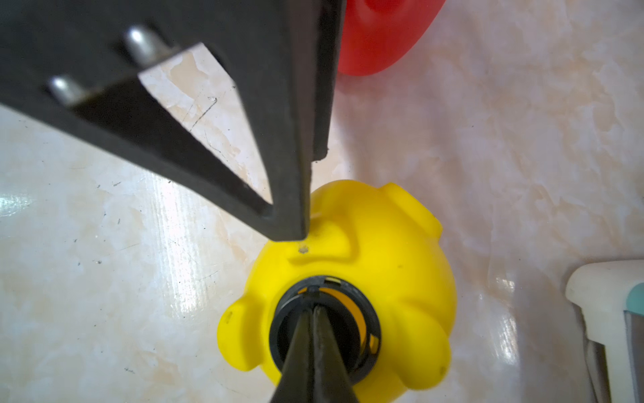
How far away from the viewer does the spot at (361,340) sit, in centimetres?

Somewhere near 9.1 centimetres.

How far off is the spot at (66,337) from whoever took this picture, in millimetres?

Estimated at 175 millimetres.

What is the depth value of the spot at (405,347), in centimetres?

Somewhere near 8.8 centimetres.

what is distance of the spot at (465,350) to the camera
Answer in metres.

The depth is 0.190 metres.

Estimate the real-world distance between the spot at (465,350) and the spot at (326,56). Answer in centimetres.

23.6 centimetres or so.

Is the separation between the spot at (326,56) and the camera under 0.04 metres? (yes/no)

No.

